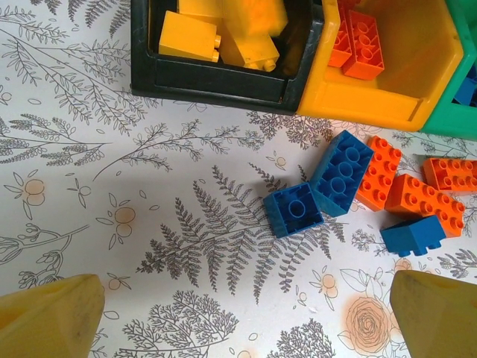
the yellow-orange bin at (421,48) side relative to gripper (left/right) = right
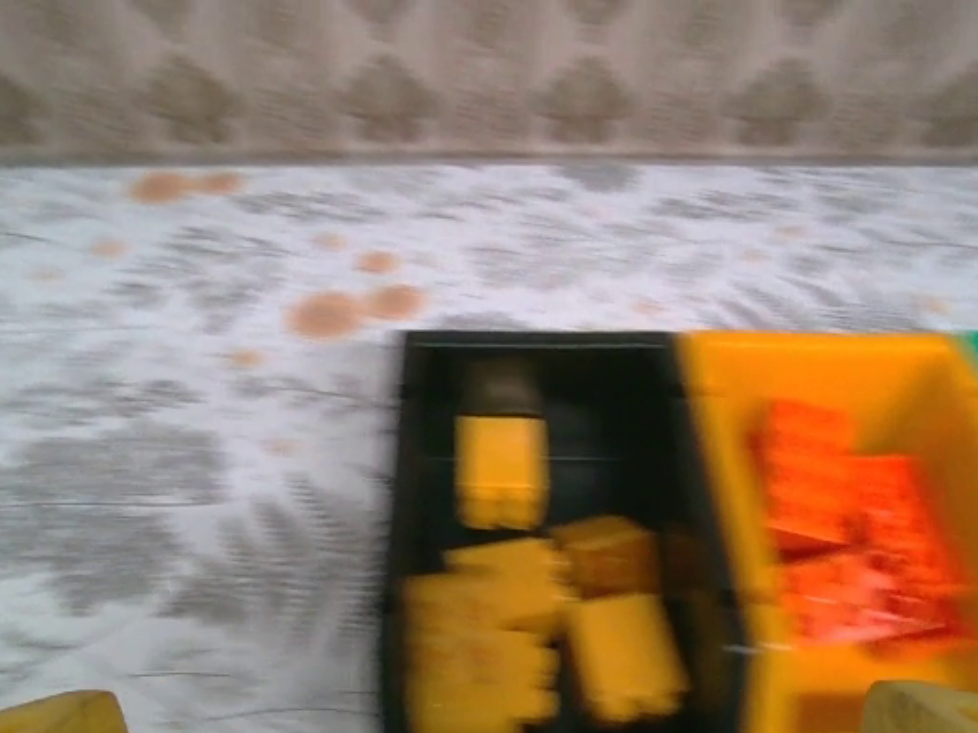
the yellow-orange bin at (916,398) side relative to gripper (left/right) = right
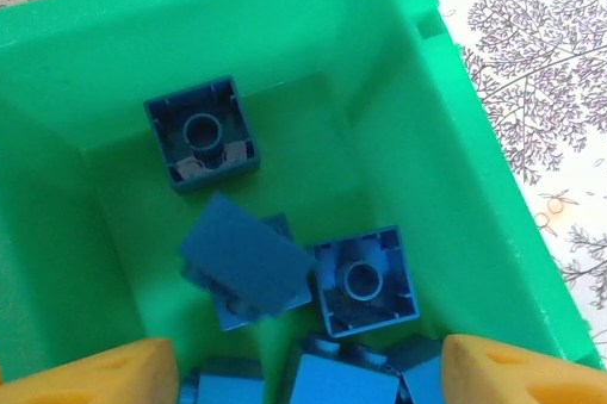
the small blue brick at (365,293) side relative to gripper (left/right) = right
